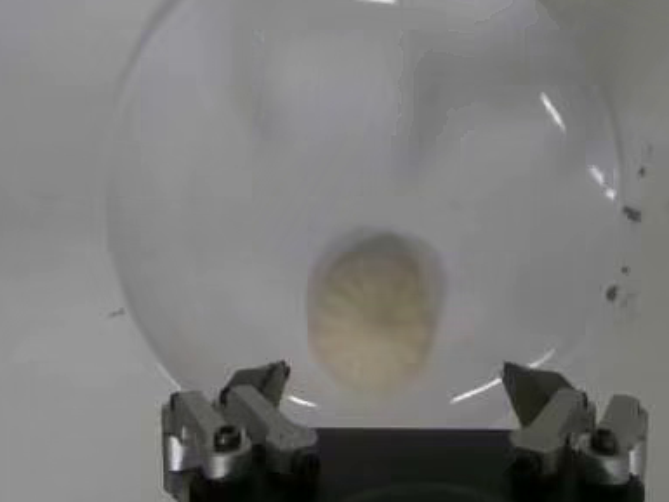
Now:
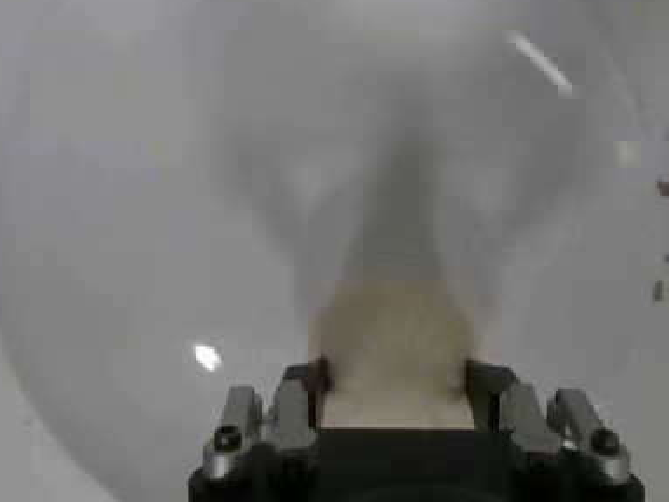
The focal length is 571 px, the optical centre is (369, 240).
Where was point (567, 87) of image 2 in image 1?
[558, 121]
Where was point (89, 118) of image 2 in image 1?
[189, 88]
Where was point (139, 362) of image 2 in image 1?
[199, 286]
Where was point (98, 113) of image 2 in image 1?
[196, 85]
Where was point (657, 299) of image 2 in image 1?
[610, 299]
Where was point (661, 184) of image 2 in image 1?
[627, 210]
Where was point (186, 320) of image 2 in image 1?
[239, 259]
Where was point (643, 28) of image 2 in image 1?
[633, 84]
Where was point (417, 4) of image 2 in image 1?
[459, 38]
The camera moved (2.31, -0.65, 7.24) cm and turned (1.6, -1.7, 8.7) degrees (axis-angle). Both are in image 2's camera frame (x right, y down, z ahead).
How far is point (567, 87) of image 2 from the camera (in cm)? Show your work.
Match in image 1: (558, 121)
Lens distortion: small
Corrected for the turn = (558, 121) rotated by (-1.6, 1.7, -8.7) degrees = (557, 108)
Disparity in y = 108 - 87 = 21 px
Pixels from centre = 108 - 240 = -132 px
Depth = (focal length * move down - pixels from centre * move ahead) / disparity = (571 * (-0.65) - (-132) * 7.24) / 21 = (-371.15 - (-955.68)) / 21 = 584.53 / 21 = 27.8 cm
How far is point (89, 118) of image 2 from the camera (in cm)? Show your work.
Match in image 1: (189, 88)
Lens distortion: small
Corrected for the turn = (189, 88) rotated by (-1.6, 1.7, -8.7) degrees = (189, 133)
Disparity in x = 189 - 89 = 100 px
Pixels from centre = 189 - 369 = -180 px
Depth = (focal length * move right - pixels from centre * move ahead) / disparity = (571 * 2.31 - (-180) * 7.24) / 100 = (1319.01 - (-1303.2)) / 100 = 2622.21 / 100 = 26.2 cm
